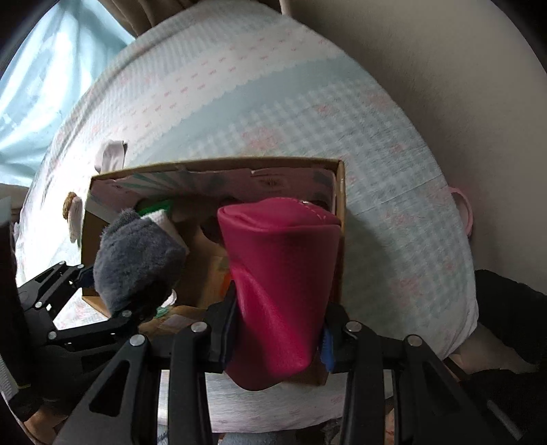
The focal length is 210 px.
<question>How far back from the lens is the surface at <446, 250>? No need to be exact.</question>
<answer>The camera sees the surface at <446, 250> at a depth of 20 centimetres.</answer>
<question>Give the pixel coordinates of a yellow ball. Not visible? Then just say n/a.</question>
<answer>n/a</answer>
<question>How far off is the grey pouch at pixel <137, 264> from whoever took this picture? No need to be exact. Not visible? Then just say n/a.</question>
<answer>From the lens, the grey pouch at pixel <137, 264> is about 12 centimetres away.</answer>
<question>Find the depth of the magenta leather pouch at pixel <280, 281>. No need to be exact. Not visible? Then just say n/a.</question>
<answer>The magenta leather pouch at pixel <280, 281> sits 8 centimetres from the camera.</answer>
